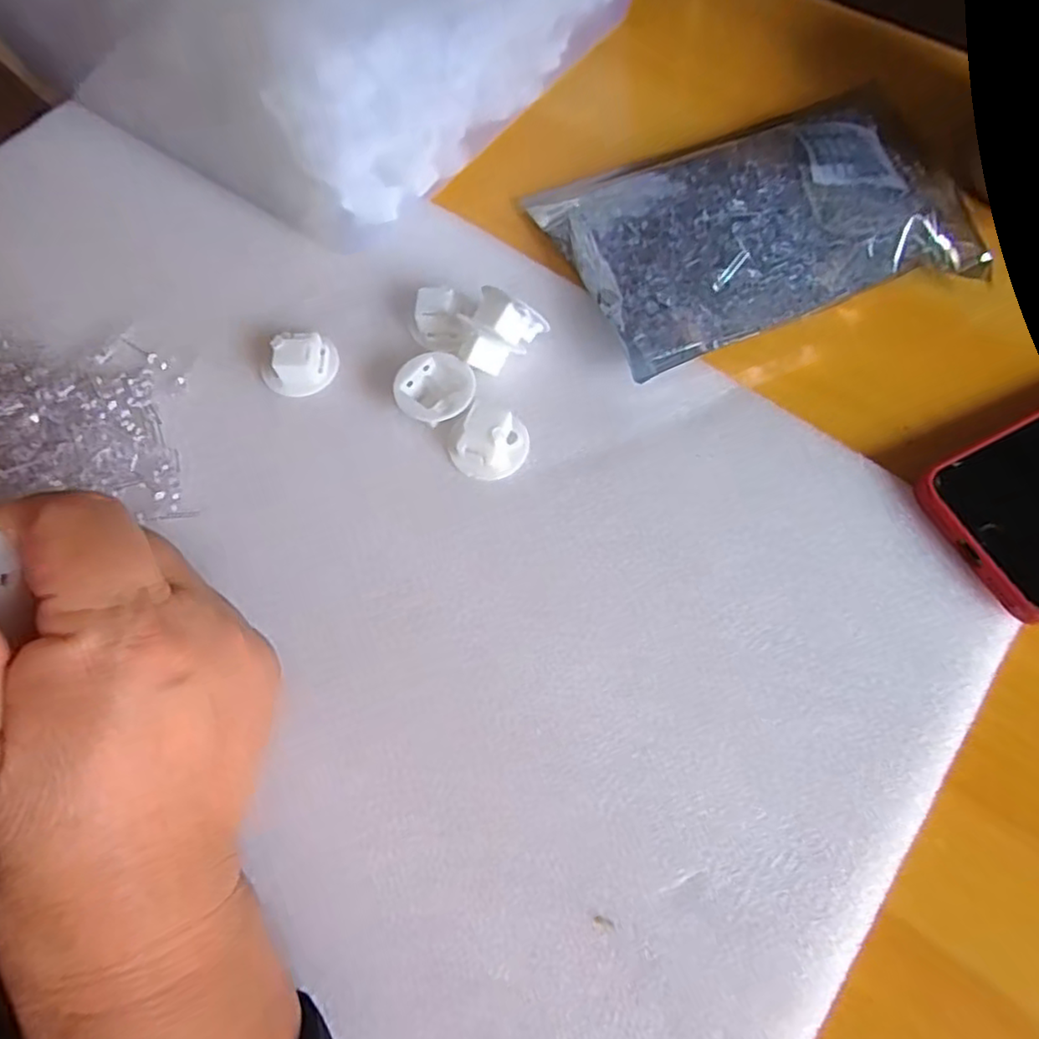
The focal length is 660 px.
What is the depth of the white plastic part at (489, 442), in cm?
26.9
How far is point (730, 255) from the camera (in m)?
0.294
